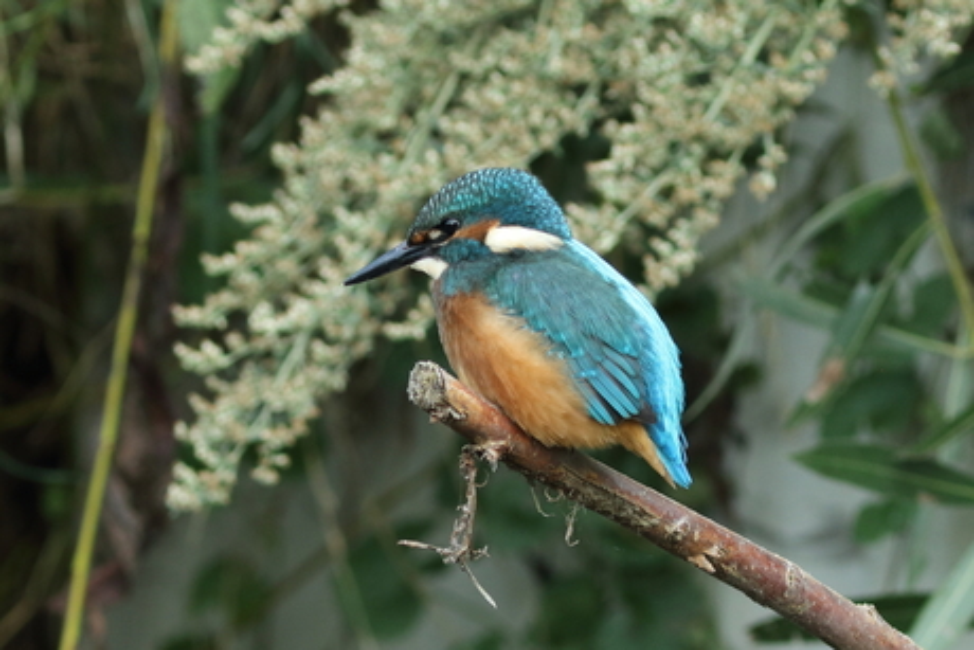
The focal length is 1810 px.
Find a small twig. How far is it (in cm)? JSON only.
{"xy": [464, 519], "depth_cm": 53.2}
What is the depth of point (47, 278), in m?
1.03
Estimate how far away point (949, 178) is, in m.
0.97
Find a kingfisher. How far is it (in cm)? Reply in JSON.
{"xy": [545, 320], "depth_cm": 57.1}
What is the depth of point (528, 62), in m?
0.72
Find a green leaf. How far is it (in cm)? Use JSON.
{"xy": [831, 314], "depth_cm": 79.1}
